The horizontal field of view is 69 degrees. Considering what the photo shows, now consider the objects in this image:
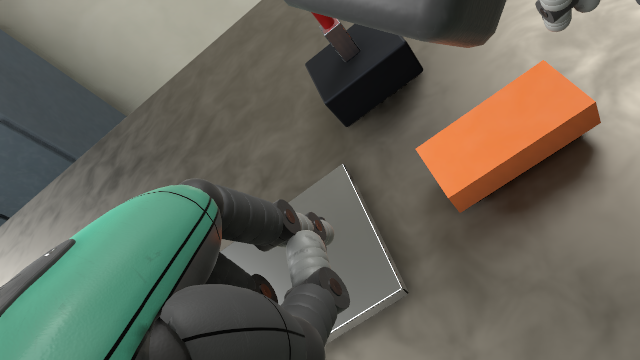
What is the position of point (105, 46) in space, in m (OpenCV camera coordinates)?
(-1.065, -0.663, 2.299)

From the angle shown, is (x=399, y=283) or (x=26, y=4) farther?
(x=26, y=4)

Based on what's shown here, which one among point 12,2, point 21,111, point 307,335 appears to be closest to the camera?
point 307,335

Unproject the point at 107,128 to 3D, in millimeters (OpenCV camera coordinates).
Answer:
(-1044, -253, 2276)

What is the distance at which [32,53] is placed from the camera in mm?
2132

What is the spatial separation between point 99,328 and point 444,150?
0.392 m

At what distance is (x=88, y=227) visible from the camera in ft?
0.381

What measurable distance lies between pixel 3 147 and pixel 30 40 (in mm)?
663

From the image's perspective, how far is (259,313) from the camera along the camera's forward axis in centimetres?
10.6

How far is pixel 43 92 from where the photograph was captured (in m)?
2.029

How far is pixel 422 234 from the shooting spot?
45.7 centimetres

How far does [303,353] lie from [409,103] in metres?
0.470

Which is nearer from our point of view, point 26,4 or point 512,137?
point 512,137

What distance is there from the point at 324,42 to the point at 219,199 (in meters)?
0.622

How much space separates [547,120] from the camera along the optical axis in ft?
1.284

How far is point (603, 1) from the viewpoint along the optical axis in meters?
0.473

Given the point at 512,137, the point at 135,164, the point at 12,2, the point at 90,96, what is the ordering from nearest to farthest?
1. the point at 512,137
2. the point at 135,164
3. the point at 12,2
4. the point at 90,96

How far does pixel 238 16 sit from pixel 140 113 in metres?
1.559

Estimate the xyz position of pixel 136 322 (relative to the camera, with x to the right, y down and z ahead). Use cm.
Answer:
(-3.4, 2.7, 8.6)

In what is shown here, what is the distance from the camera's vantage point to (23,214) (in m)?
1.079

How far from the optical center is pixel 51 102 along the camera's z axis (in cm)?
203.4

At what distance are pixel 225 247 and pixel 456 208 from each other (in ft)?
1.057

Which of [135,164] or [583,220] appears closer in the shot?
[583,220]
